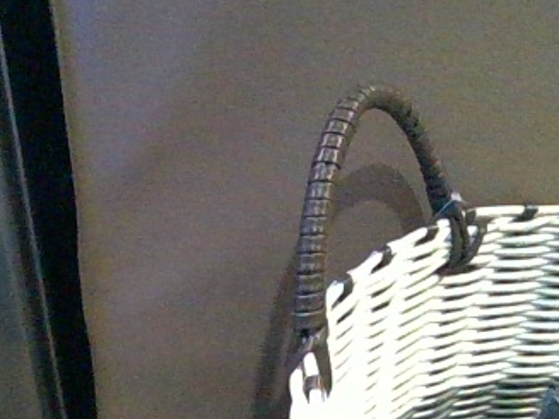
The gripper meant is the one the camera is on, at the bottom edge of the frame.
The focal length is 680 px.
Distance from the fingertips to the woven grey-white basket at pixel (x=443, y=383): 13 inches.
